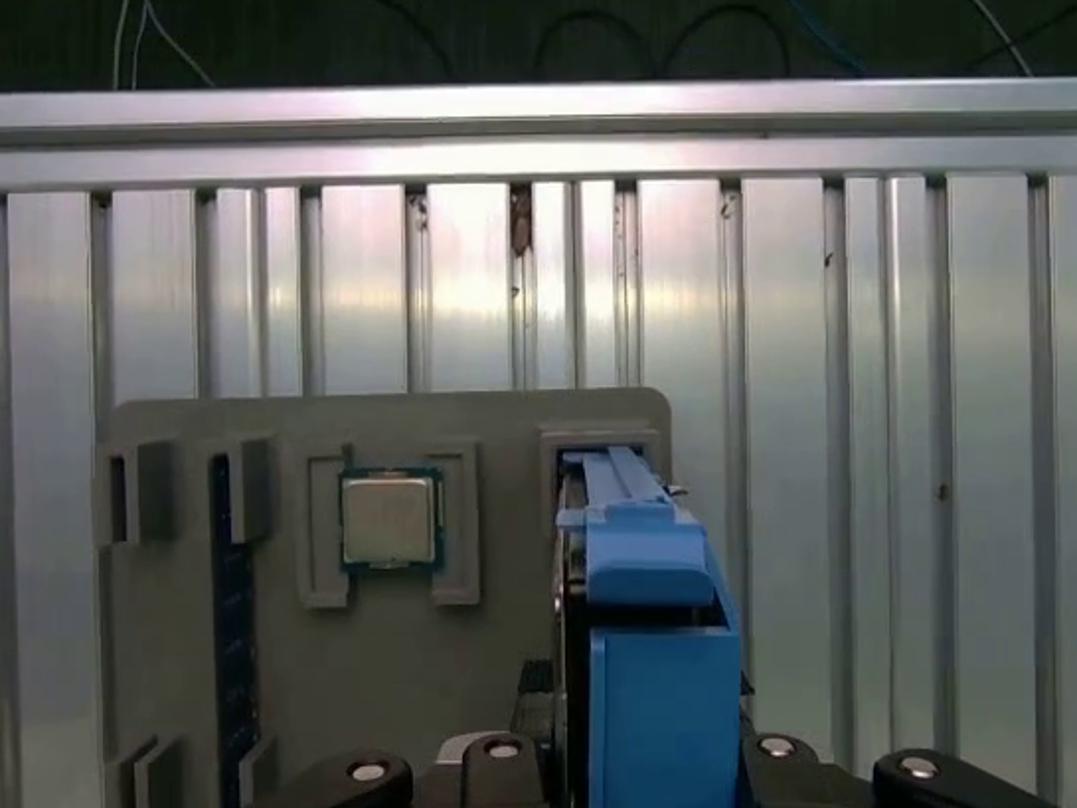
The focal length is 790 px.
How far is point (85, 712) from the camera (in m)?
0.297
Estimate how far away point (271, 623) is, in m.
0.290
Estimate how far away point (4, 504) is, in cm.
29.8
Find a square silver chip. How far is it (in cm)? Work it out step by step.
Location: (390, 510)
Endpoints: (342, 519), (435, 519)
Size in pixels = 435 - 342 = 93 px
True size ≈ 3.3 cm
Distance = focal length * true size / size in pixels = 790 * 3.3 / 93 = 28.0 cm
